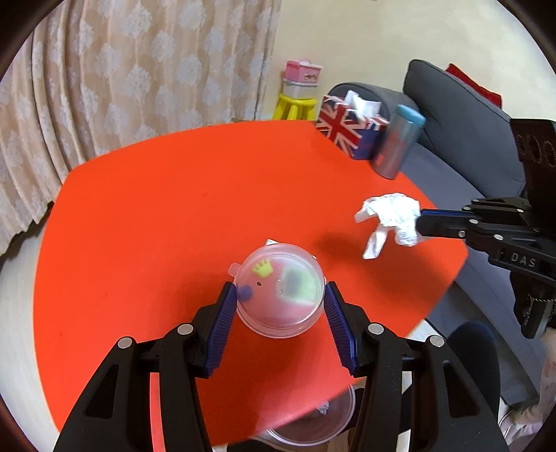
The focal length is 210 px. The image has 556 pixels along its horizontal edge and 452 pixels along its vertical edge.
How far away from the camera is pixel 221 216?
0.883 ft

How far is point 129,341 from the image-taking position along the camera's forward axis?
0.199ft

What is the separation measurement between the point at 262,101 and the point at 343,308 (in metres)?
1.434

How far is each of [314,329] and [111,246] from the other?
0.861 feet

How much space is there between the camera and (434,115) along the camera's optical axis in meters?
0.675

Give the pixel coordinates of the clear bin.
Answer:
(312,417)

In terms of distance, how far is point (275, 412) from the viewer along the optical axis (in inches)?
5.50

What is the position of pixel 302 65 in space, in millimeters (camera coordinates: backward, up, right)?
(-1062, 1110, 146)

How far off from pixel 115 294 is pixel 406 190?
53.2cm

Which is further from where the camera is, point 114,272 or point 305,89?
point 305,89

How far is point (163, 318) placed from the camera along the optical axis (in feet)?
0.577

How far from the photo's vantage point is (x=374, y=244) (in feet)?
0.527

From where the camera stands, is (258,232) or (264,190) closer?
(258,232)

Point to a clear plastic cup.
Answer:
[279,296]

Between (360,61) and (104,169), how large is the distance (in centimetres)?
157.8

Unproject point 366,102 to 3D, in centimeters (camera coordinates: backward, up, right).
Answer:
(-39.7, 30.8, 19.9)

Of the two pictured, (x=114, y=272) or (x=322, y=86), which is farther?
(x=322, y=86)

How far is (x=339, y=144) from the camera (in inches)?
17.60

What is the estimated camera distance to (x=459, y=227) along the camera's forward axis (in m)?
0.116
